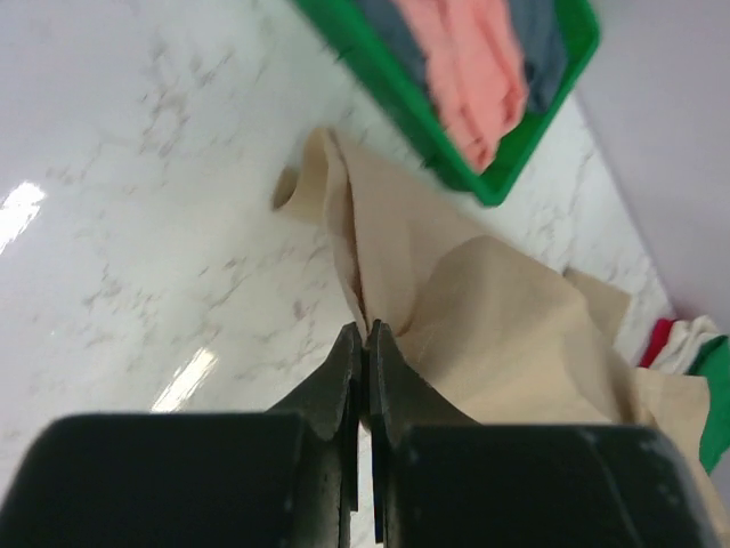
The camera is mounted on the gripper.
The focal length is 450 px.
<question>What's the camera's distance to the spot at (x=426, y=459)?
1. 6 cm
2. 3 cm</question>
<answer>2</answer>
<question>what depth is the spot at (x=27, y=401) at
1. 59 cm
2. 29 cm</question>
<answer>2</answer>
<question>quick q: the spot at (x=707, y=23) farther from cam than the spot at (x=16, y=399)?
1. Yes
2. No</question>
<answer>1</answer>
